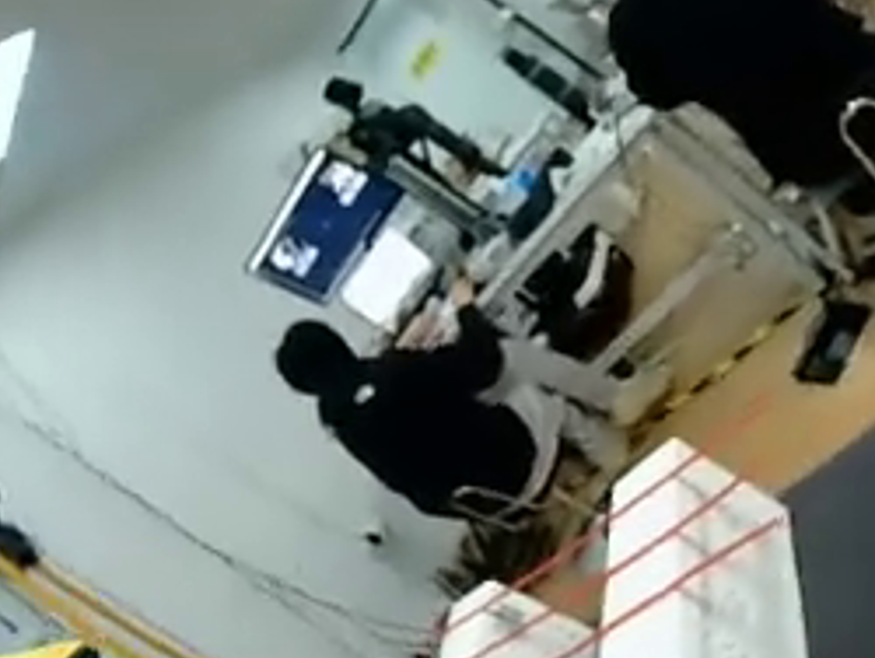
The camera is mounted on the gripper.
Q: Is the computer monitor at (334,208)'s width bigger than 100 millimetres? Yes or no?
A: yes
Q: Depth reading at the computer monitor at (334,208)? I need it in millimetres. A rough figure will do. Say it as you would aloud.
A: two thousand five hundred fifty-nine millimetres
